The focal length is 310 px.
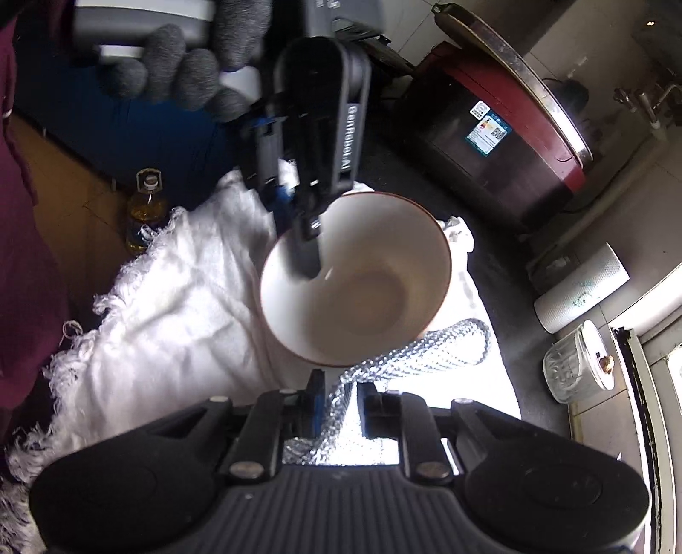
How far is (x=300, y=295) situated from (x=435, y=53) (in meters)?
0.48

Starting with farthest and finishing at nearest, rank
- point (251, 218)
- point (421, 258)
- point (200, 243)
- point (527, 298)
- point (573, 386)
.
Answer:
point (527, 298) → point (573, 386) → point (251, 218) → point (200, 243) → point (421, 258)

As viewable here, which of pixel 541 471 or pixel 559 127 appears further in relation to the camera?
pixel 559 127

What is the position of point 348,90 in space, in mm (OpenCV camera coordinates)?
(4, -98, 124)

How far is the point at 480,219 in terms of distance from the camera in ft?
1.79

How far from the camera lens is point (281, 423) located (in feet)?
0.25

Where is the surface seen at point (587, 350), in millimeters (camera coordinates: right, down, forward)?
(313, 63, 310)

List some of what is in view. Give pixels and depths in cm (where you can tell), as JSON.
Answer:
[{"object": "dark counter", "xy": [503, 264], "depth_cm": 49.6}, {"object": "paper-towel roll", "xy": [580, 290], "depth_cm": 40.6}, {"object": "bowl", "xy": [358, 277], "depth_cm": 19.7}, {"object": "glass jar", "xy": [576, 367]}, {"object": "silver mesh scrubber", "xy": [409, 354]}, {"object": "big dark-red cooker", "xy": [490, 124], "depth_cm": 39.6}]

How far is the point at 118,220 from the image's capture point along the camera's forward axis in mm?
994

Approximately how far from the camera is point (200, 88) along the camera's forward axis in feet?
0.36

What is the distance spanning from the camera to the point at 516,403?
0.29 m

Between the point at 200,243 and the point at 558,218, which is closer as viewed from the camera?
the point at 200,243

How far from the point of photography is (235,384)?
0.17 metres

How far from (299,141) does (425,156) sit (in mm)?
410

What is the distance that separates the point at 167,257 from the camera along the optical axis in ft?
0.61

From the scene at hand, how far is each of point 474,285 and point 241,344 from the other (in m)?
0.29

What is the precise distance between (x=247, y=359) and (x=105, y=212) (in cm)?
124.4

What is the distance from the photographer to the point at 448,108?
1.360 ft
